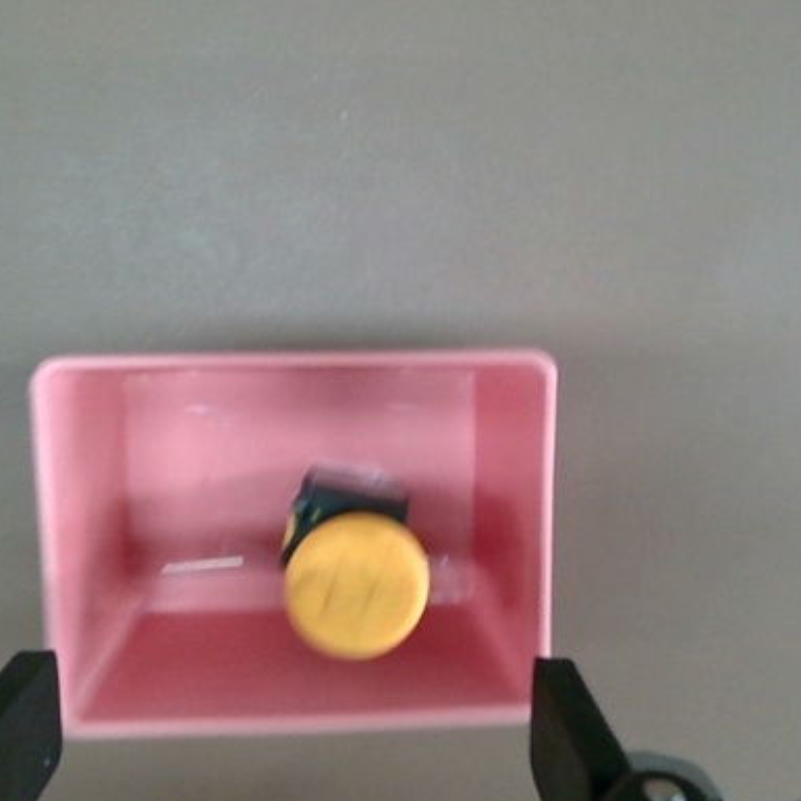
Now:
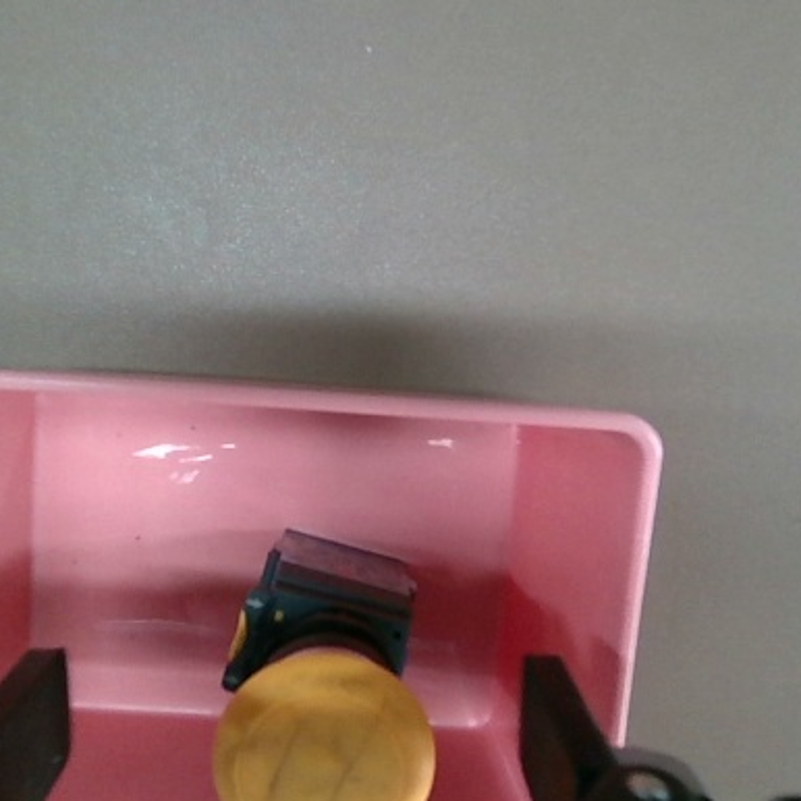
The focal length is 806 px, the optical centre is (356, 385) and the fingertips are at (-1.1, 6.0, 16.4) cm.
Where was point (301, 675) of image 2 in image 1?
[338, 528]
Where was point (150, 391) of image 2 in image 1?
[216, 361]
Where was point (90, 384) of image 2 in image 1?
[178, 360]
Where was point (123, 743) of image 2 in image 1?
[207, 631]
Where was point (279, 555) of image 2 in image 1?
[312, 474]
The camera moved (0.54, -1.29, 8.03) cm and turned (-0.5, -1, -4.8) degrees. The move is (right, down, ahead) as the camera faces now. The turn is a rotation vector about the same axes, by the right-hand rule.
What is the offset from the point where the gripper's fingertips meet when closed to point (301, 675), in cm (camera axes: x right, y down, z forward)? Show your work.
In image 1: (338, 528)
Lens distortion: small
Without the rotation = (338, 528) rotated by (0.5, 1, 4.8) degrees = (340, 519)
Disparity in y = 519 - 675 = -156 px
Pixels from centre = 519 - 385 = 134 px
Depth = (focal length * move down - pixels from centre * move ahead) / disparity = (806 * (-1.29) - 134 * 8.03) / (-156) = (-1039.74 - 1076.02) / (-156) = -2115.76 / (-156) = 13.6 cm
Right of the camera = (x - centre x) * depth / focal length = (301 - 356) * 13.6 / 806 = -0.9 cm
Down from the camera = (y - centre y) * depth / focal length = (675 - 385) * 13.6 / 806 = 4.9 cm
From the fingertips = (right, down, depth) - fingertips = (-0.9, 4.9, 13.6) - (-1.1, 6.0, 16.4) = (0.2, -1.1, -2.8) cm
If I closed now, would that point be between the fingertips? maybe
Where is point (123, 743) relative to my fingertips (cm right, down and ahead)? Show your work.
In image 1: (207, 631)
Lens distortion: small
Without the rotation = (207, 631) rotated by (0.5, 1, 4.8) degrees = (202, 610)
Disparity in y = 610 - 743 = -133 px
Pixels from centre = 610 - 385 = 225 px
Depth = (focal length * move down - pixels from centre * move ahead) / disparity = (806 * (-1.29) - 225 * 8.03) / (-133) = (-1039.74 - 1806.75) / (-133) = -2846.49 / (-133) = 21.4 cm
Right of the camera = (x - centre x) * depth / focal length = (123 - 356) * 21.4 / 806 = -6.2 cm
Down from the camera = (y - centre y) * depth / focal length = (743 - 385) * 21.4 / 806 = 9.5 cm
From the fingertips = (right, down, depth) - fingertips = (-6.2, 9.5, 21.4) - (-1.1, 6.0, 16.4) = (-5.1, 3.5, 5.0) cm
If I closed now, would that point be between the fingertips? no
